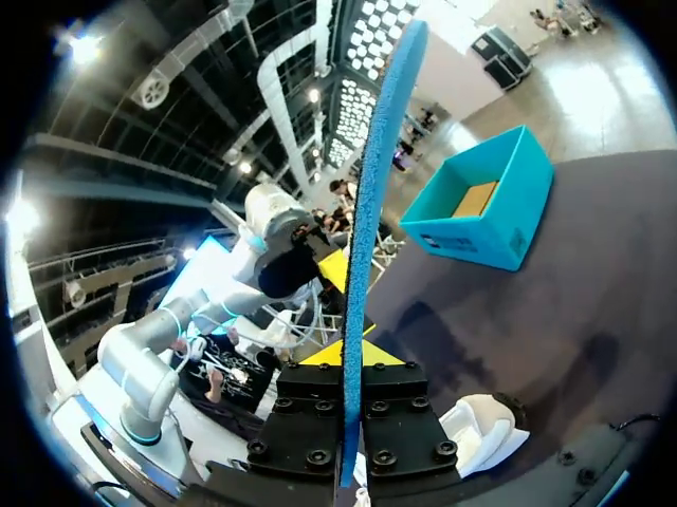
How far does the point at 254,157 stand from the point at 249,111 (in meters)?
1.75

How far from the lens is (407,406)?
65 millimetres

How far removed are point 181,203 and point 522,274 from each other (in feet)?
21.32

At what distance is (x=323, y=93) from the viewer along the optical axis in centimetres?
590.6

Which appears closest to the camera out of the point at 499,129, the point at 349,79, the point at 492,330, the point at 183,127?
the point at 492,330

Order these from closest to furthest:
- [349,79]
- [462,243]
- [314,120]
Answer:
[462,243], [349,79], [314,120]

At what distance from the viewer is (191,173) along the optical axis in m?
4.63

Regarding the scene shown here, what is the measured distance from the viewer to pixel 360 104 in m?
6.11

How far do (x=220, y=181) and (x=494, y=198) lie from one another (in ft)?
24.84

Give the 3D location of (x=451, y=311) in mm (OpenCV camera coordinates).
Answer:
(208, 110, 436)

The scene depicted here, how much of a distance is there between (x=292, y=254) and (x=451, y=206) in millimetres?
597

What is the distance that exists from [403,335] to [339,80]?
8.13 m

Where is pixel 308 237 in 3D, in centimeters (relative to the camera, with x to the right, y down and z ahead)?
(-5.0, -2.5, 24.1)

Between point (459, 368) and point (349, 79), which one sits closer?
point (459, 368)

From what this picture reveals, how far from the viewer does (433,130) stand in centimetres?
572.8

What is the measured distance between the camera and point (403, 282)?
0.71 meters

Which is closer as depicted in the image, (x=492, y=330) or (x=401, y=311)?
(x=492, y=330)

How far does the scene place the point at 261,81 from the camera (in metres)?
3.71

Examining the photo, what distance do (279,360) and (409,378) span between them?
12.565 ft

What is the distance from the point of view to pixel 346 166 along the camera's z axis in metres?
7.21

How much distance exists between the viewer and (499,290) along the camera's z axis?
350 millimetres

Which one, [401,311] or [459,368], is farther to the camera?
[401,311]

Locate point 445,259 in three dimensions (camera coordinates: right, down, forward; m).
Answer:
(0.254, -0.001, 0.577)
